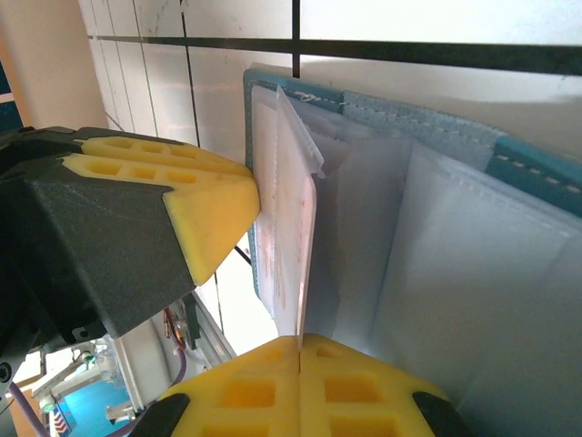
Report the depth value at the surface at column 149, row 340.
About 663 millimetres.

Check which of the surface at column 47, row 304 and the surface at column 444, row 179 is farther from the camera.
The surface at column 47, row 304.

camera to the surface at column 259, row 299 longer than camera to the surface at column 493, row 195? Reply YES or NO.
YES.

